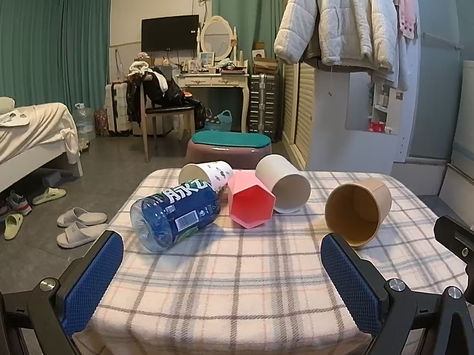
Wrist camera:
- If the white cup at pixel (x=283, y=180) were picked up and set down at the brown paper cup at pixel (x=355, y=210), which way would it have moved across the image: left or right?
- Right
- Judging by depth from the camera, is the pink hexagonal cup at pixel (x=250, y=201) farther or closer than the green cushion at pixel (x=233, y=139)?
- Closer
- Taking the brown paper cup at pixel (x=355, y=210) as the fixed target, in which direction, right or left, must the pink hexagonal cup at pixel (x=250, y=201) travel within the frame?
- Right
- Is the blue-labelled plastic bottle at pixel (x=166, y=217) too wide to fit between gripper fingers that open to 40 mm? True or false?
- True
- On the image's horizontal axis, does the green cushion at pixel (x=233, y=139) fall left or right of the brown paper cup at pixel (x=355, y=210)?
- Left
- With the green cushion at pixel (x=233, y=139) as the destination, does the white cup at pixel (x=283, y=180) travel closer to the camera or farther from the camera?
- Farther
